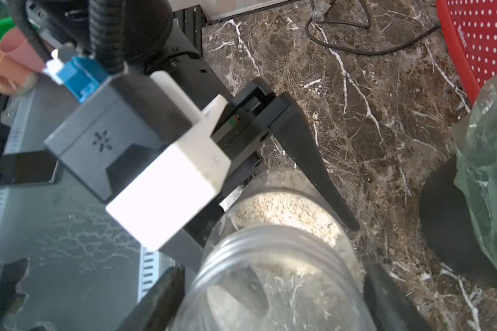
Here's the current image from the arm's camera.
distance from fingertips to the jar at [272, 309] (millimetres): 8
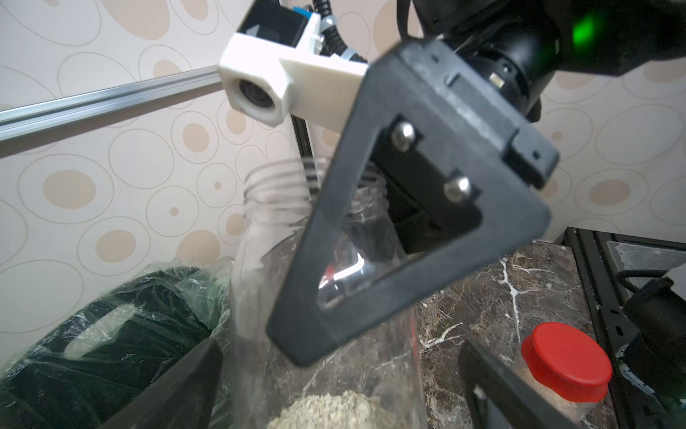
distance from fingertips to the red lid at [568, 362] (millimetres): 300
